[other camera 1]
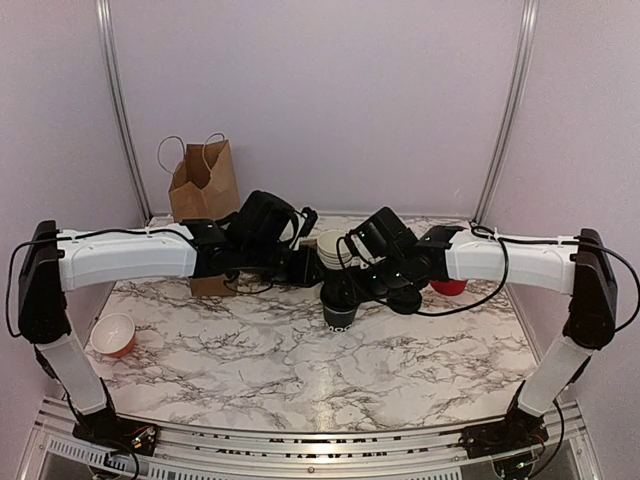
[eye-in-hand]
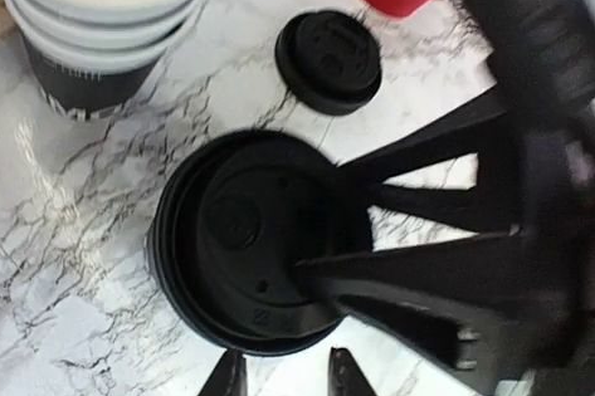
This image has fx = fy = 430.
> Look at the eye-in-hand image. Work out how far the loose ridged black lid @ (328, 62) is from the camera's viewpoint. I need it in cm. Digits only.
31.1
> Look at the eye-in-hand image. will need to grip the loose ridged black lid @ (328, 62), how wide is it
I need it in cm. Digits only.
8.7
